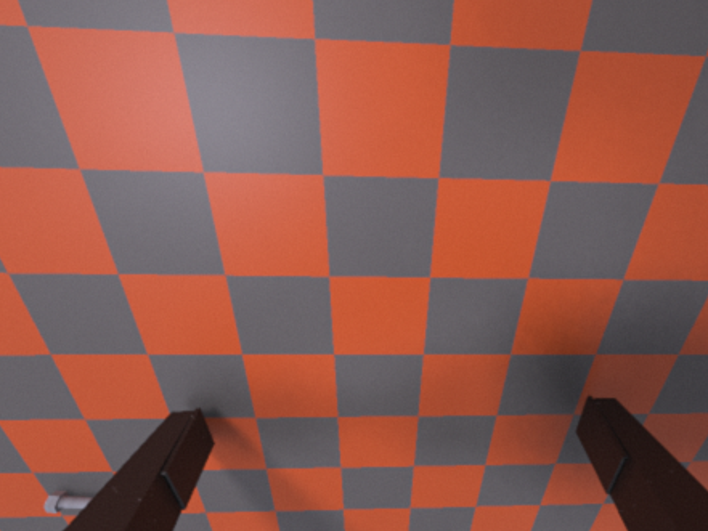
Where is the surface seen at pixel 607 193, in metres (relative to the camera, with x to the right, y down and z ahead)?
(0.049, -0.014, 0.067)

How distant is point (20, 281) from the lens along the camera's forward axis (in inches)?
3.37

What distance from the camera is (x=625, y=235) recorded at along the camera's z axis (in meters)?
0.070

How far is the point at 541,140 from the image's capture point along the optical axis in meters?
0.064

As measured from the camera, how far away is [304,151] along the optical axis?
6.8cm

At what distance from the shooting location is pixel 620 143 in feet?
0.205

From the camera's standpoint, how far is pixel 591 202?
6.8 centimetres

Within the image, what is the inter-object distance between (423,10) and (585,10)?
25 millimetres

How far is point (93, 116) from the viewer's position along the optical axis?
6.9 centimetres

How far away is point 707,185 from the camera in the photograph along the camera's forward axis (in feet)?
0.211

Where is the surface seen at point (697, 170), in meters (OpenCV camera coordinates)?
(0.065, -0.018, 0.063)
